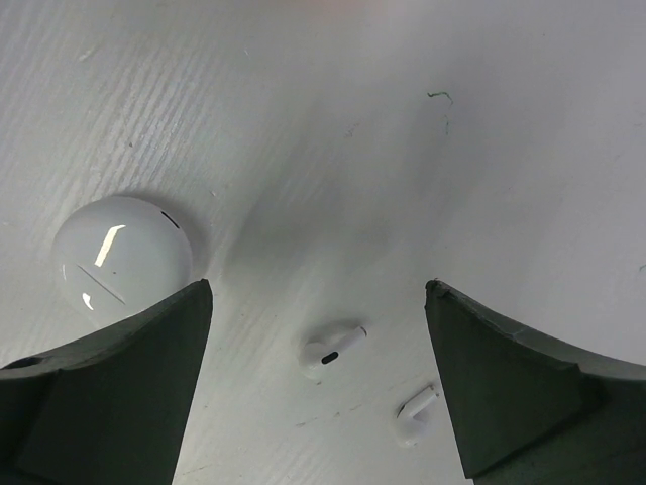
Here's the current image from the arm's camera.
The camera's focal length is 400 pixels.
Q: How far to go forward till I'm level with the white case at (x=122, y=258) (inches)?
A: About 0.5 inches
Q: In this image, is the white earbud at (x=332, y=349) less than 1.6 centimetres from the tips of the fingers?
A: No
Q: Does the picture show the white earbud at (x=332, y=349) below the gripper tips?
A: Yes
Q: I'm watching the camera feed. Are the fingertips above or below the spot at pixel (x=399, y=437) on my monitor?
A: Above
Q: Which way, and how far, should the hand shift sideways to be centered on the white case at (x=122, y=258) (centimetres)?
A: Left: 7.8 centimetres
